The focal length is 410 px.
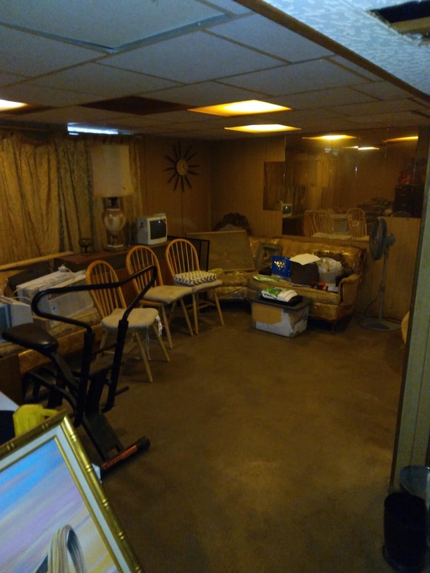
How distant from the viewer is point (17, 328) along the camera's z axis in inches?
75.3

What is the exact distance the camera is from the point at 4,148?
357cm

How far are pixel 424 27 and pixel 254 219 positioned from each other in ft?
14.9

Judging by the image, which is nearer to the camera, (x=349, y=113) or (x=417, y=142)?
(x=349, y=113)

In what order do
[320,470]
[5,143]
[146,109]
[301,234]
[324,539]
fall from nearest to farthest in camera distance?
[324,539], [320,470], [146,109], [5,143], [301,234]

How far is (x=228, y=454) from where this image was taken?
244 centimetres

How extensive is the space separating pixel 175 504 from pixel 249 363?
1.66 meters

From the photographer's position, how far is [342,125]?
4148mm

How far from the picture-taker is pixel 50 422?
103 cm

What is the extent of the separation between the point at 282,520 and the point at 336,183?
380cm

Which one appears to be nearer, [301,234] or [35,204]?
[35,204]

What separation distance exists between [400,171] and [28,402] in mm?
4097

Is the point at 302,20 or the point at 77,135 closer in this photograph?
the point at 302,20

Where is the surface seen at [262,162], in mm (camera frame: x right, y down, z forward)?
(626, -1634, 5391)

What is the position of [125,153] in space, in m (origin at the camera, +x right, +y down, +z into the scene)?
(-0.90, -1.33, 4.08)

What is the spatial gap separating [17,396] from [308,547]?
1843 millimetres

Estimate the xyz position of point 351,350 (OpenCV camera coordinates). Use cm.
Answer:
(129, 61, 388)

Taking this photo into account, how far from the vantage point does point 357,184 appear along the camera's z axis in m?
4.61

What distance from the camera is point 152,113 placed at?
10.1ft

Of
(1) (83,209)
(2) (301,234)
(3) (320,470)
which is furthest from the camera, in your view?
(2) (301,234)

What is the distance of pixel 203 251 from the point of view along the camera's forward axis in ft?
16.8

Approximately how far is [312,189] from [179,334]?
94.2 inches

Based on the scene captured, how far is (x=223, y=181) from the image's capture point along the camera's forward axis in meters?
5.81
